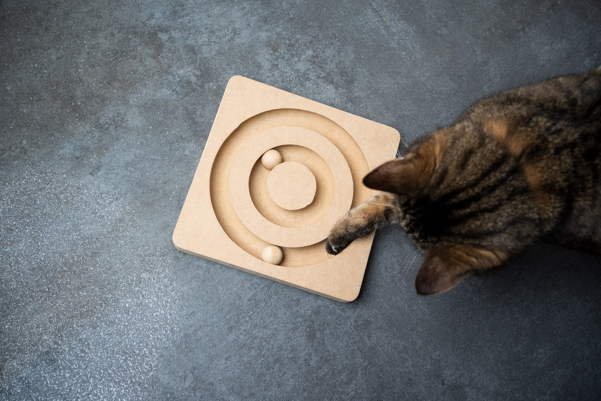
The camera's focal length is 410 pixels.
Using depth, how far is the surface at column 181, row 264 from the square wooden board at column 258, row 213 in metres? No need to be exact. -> 0.12 metres
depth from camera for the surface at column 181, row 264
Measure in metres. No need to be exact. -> 0.50 metres
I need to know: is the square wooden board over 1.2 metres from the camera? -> nope
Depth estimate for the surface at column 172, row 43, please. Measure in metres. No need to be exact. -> 0.53 metres
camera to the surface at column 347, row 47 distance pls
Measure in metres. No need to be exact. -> 0.55 metres
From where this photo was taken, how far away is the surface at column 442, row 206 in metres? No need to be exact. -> 0.36 metres
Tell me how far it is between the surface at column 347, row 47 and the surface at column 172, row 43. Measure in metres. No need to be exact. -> 0.23 metres
